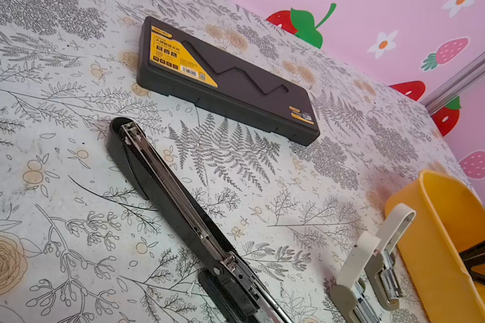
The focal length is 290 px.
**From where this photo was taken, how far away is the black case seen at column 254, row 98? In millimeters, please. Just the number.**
363

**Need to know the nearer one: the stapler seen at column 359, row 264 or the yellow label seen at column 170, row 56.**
stapler

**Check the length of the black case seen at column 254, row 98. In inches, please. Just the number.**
9.7

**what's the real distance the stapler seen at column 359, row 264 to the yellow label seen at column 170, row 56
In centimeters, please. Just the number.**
27.8

